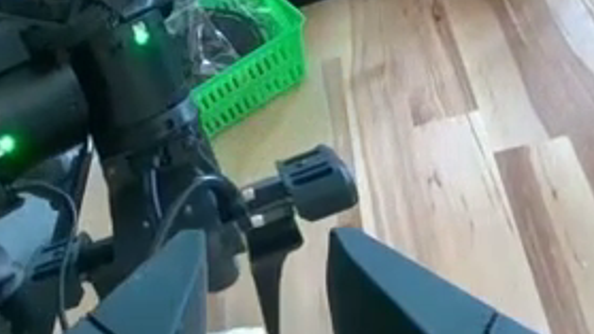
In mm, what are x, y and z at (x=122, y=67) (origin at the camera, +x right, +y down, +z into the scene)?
(-80, -46, 306)

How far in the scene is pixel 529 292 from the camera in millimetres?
393

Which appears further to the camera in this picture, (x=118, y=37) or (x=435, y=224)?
(x=435, y=224)

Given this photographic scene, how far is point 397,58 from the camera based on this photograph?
0.546 meters

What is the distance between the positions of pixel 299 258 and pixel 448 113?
0.146m

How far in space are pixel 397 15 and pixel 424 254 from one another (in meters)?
0.234

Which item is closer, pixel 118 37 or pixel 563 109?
pixel 118 37

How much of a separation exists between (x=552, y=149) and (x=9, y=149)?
1.059 feet

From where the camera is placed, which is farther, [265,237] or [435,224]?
[435,224]

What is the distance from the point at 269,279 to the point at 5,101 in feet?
0.575

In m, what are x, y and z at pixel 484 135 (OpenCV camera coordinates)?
(0.121, -0.022, 0.471)

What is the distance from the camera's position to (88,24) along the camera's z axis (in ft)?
0.934

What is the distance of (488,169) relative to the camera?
452mm

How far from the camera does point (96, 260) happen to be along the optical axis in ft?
1.205

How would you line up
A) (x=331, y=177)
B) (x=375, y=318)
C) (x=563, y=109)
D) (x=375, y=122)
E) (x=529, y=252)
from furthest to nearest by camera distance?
(x=375, y=122) → (x=563, y=109) → (x=529, y=252) → (x=331, y=177) → (x=375, y=318)

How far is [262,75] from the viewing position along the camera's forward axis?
537 millimetres

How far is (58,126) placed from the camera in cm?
29.3

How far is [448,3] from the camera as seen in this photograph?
1.863ft

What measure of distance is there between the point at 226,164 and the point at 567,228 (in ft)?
0.798

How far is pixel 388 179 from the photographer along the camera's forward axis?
47.3 cm

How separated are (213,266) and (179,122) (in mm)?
73

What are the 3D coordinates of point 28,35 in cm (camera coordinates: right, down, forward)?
(-11.7, -5.8, 28.7)

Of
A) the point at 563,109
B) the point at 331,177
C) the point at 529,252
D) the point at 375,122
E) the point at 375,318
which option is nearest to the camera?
the point at 375,318
